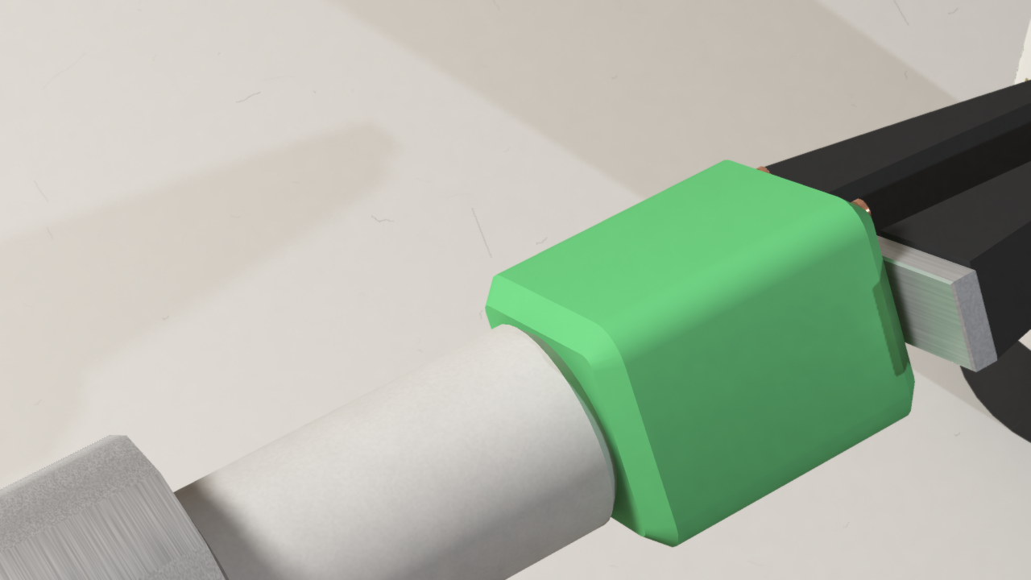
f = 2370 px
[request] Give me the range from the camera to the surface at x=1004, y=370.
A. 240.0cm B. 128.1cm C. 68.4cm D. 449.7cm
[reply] C. 68.4cm
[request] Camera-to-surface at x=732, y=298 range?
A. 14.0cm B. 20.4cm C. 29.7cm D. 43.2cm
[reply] D. 43.2cm
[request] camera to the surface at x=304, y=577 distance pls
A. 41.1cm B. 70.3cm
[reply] A. 41.1cm
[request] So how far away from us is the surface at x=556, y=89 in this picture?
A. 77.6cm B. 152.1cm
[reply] A. 77.6cm
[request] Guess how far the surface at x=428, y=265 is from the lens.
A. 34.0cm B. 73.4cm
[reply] B. 73.4cm
